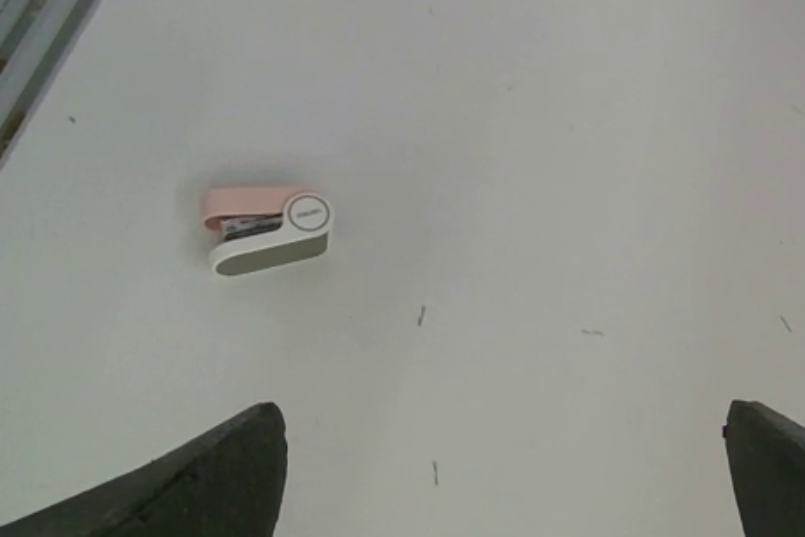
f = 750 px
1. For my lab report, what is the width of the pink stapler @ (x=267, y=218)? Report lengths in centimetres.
4.2 centimetres
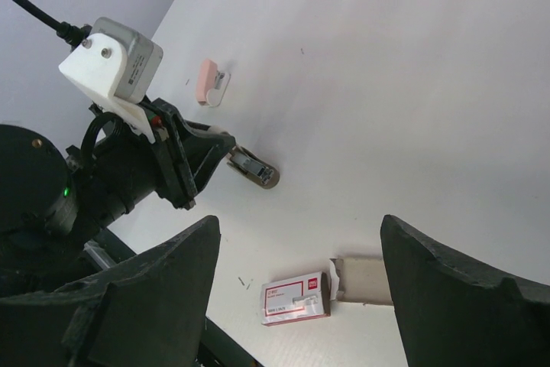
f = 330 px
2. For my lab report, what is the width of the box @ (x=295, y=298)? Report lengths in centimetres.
3.7 centimetres
